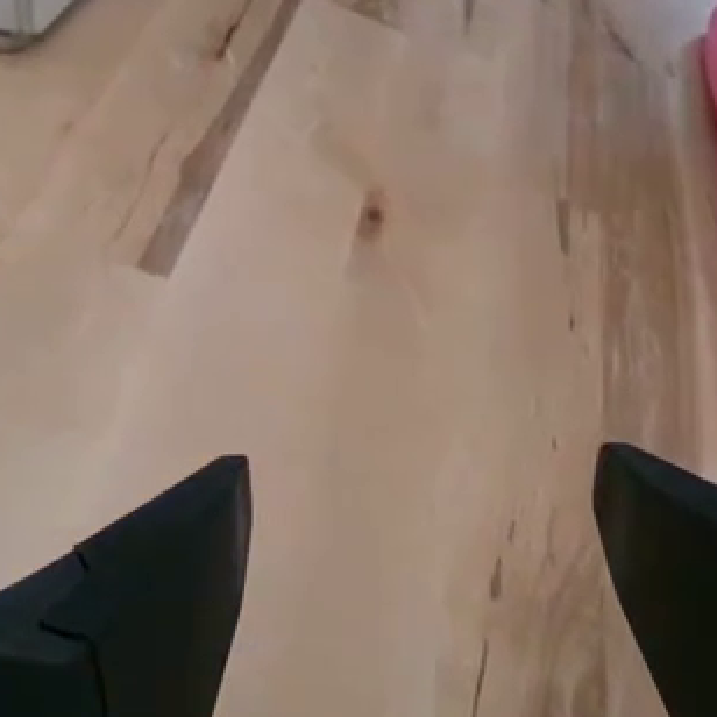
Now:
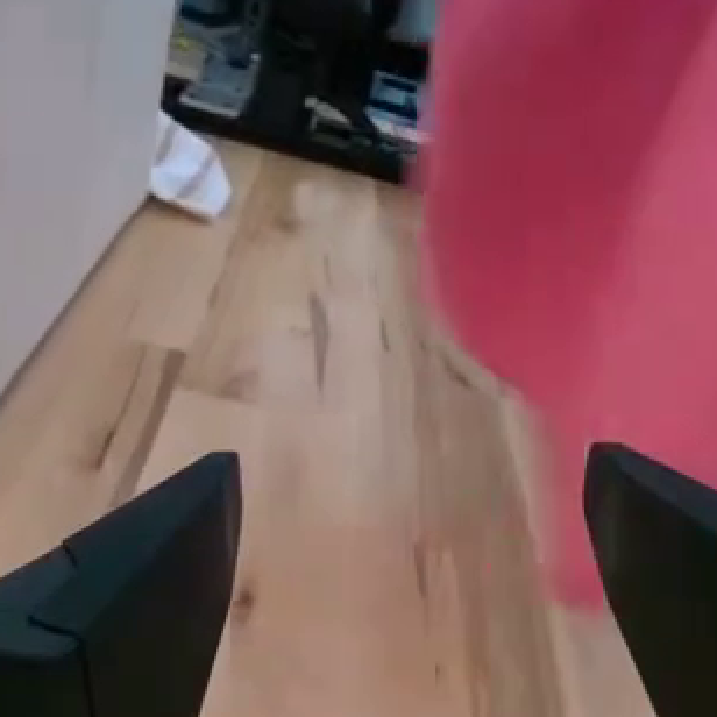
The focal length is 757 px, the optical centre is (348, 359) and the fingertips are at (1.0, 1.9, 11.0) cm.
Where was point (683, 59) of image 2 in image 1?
out of view
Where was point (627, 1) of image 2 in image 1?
out of view
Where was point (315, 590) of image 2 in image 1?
[448, 222]
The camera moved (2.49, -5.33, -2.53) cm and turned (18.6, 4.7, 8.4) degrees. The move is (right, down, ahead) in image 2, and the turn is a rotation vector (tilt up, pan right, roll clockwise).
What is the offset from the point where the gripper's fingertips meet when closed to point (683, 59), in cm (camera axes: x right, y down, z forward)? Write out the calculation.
Same point in image 1: out of view, so can't triangulate
Estimated depth ≈ 15.9 cm
Right of the camera = (x - centre x) × depth / focal length = (683 - 348) × 15.9 / 757 = 7.0 cm
Down from the camera = (y - centre y) × depth / focal length = (59 - 359) × 15.9 / 757 = -6.3 cm
Offset = (right, down, depth) - fingertips = (7.0, -6.3, 15.9) - (1.0, 1.9, 11.0) = (6.0, -8.2, 4.9) cm
Would closing now pinch that exact spot? no
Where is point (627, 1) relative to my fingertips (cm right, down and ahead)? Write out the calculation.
Same point in image 1: out of view, so can't triangulate
Estimated depth ≈ 15.7 cm
Right of the camera = (x - centre x) × depth / focal length = (627 - 348) × 15.7 / 757 = 5.8 cm
Down from the camera = (y - centre y) × depth / focal length = (1 - 359) × 15.7 / 757 = -7.4 cm
Offset = (right, down, depth) - fingertips = (5.8, -7.4, 15.7) - (1.0, 1.9, 11.0) = (4.8, -9.3, 4.7) cm
Would closing now pinch that exact spot? no
